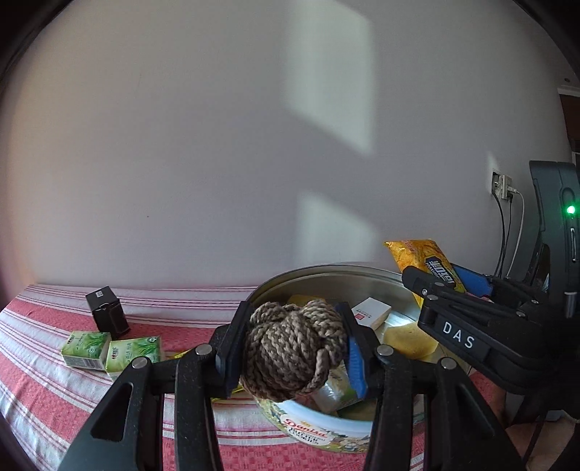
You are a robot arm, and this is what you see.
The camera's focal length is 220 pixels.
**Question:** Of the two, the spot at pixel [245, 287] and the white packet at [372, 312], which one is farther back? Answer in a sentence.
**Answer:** That would be the spot at pixel [245, 287].

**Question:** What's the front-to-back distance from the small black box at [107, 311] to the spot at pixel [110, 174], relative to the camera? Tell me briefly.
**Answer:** 6.9 centimeters more distance.

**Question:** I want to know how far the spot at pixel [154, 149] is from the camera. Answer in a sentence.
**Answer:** It's roughly 28.7 centimeters from the lens.

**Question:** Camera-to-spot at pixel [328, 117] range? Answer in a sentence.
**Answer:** The depth is 32.7 centimeters.

